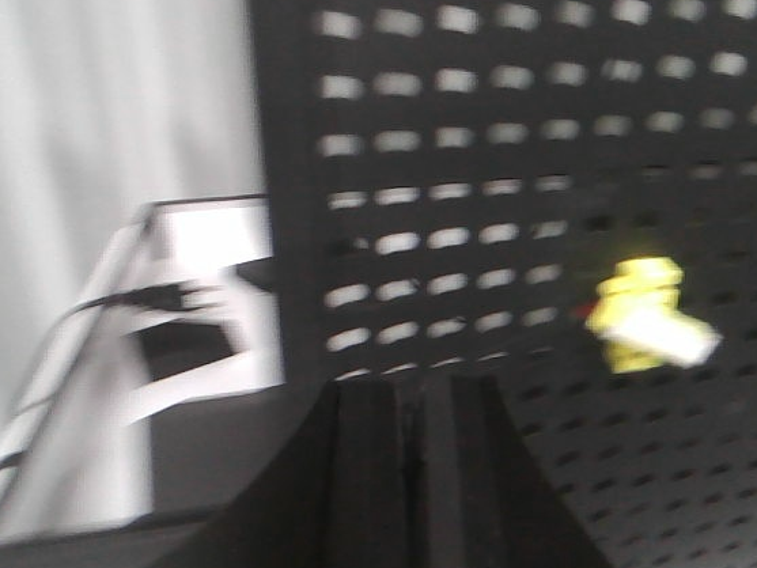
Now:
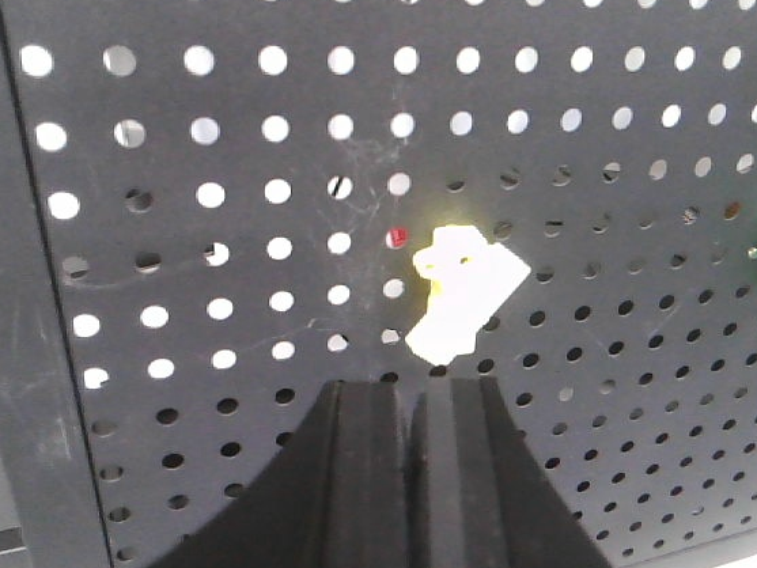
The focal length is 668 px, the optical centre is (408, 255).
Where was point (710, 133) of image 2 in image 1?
out of view
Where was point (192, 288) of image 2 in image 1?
[424, 309]
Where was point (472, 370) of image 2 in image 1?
[650, 383]
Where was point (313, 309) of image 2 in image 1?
[517, 327]
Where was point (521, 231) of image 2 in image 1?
[701, 262]
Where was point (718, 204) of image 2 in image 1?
out of view
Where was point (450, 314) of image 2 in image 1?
[640, 335]
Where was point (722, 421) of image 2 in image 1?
out of view
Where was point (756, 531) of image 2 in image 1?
out of view
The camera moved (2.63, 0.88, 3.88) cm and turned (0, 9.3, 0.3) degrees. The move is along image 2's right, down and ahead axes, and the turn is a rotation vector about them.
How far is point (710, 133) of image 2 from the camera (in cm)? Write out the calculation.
In image 1: out of view, so can't triangulate
Depth ≈ 20.0 cm
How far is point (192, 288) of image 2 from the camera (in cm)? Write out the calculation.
In image 1: (424, 309)
Lens distortion: small
Without the rotation = (424, 309) rotated by (0, -9.3, -0.3) degrees = (315, 310)
Shift in x = 315 − 192 = 123 px
Pixels from centre = 315 − 408 = -93 px
Depth = (focal length × move right − pixels from centre × move ahead) ÷ shift = (668 × 2.63 − (-93) × 3.88) ÷ 123 = (1756.84 − (-360.84)) ÷ 123 = 2117.68 ÷ 123 = 17.2 cm
